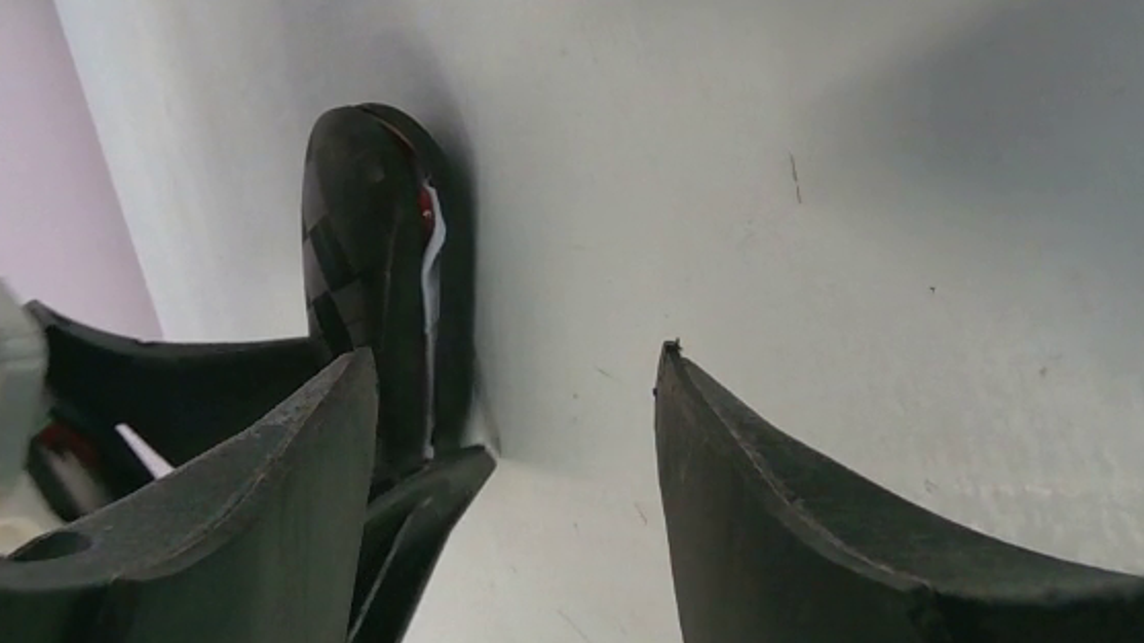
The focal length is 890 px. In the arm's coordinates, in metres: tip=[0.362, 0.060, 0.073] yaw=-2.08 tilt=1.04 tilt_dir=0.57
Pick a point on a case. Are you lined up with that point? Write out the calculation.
Case: pixel (383, 261)
Where the gripper would land if lowered vertically: (768, 275)
Error right in the image ≈ -0.118 m
Error up in the image ≈ -0.037 m
Image right, in the arm's axes = (cos(yaw), sin(yaw)) = (cos(-2.08), sin(-2.08)) = (-0.487, -0.873)
Image up, in the arm's axes = (-sin(yaw), cos(yaw)) = (0.873, -0.487)
Move = error right × image right + error up × image up = -0.118 × (-0.487, -0.873) + (-0.037) × (0.873, -0.487) = (0.025, 0.121) m
New position = tip + move = (0.362, 0.060) + (0.025, 0.121) = (0.387, 0.181) m
Distance to move = √(0.025² + 0.121²) = 0.124 m
Lined up (within 0.02 m)? 0.124 ≥ 0.02, so no
